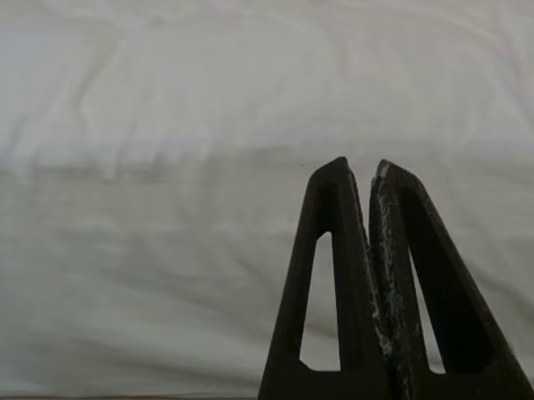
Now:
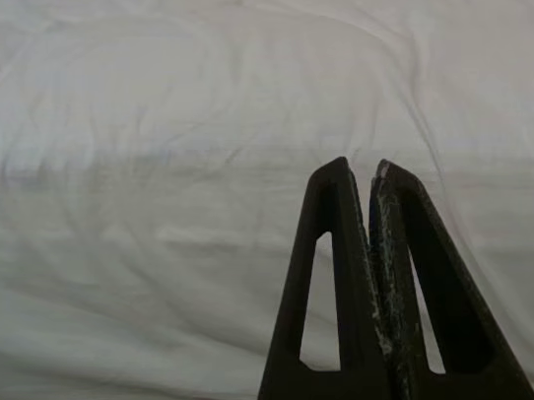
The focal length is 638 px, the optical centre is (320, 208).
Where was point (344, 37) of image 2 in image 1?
[442, 33]
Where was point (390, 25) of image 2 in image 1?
[483, 20]
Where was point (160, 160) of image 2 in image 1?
[274, 152]
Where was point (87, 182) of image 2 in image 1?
[201, 175]
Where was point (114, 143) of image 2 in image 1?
[229, 136]
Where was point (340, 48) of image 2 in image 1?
[441, 43]
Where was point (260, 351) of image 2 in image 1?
hidden
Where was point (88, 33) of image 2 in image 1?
[185, 28]
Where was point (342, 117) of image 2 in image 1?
[453, 110]
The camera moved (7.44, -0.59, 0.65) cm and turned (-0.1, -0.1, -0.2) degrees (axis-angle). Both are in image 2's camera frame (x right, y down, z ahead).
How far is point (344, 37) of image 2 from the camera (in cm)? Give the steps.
Match in image 1: (442, 33)
Lens distortion: small
With the camera's turn undone = (442, 33) rotated by (0.1, 0.1, 0.2) degrees = (444, 32)
Disparity in x = 444 - 344 = 100 px
Pixels from centre = 444 - 320 = 124 px
Depth = (focal length × move right - pixels from centre × move ahead) / disparity = (638 × 7.44 - 124 × 0.65) / 100 = (4746.72 - 80.6) / 100 = 4666.12 / 100 = 46.7 cm
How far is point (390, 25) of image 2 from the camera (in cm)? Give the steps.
Match in image 1: (483, 20)
Lens distortion: small
With the camera's turn undone = (483, 20) rotated by (0.1, 0.1, 0.2) degrees = (485, 19)
Disparity in x = 485 - 390 = 95 px
Pixels from centre = 485 - 320 = 165 px
Depth = (focal length × move right - pixels from centre × move ahead) / disparity = (638 × 7.44 - 165 × 0.65) / 95 = (4746.72 - 107.25) / 95 = 4639.47 / 95 = 48.8 cm
